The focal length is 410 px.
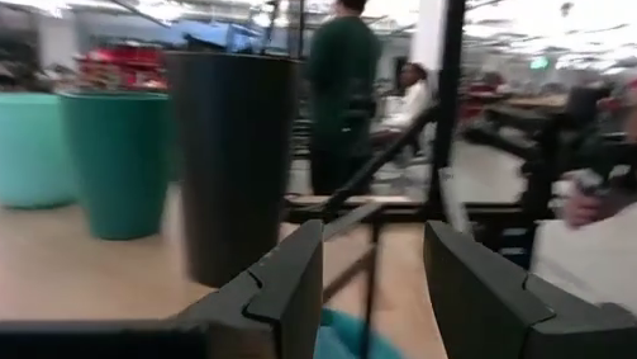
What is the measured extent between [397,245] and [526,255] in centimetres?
35.8

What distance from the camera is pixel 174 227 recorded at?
1.113 feet

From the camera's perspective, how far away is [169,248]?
11.63 inches

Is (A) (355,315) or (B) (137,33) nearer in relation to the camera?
(A) (355,315)

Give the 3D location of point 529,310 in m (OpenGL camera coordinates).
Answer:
(0.032, -0.020, -0.061)

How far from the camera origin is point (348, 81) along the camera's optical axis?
1.933 m

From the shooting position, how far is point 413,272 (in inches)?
22.96

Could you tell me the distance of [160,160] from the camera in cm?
31.3

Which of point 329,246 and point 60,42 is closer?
point 329,246

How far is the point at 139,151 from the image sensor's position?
11.67 inches

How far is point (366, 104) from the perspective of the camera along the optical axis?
1875 mm

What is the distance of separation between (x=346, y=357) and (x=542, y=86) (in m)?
5.501

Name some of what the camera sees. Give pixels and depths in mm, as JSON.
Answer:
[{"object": "table", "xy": [126, 274], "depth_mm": 252}, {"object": "black cup", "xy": [233, 160], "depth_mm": 219}]

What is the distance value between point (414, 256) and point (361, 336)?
1.031ft

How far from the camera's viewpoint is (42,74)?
5159mm

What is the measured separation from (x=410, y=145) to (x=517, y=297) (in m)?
0.772

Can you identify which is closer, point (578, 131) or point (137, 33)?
point (578, 131)

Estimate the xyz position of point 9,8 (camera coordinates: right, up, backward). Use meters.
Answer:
(-3.586, 1.993, -4.905)
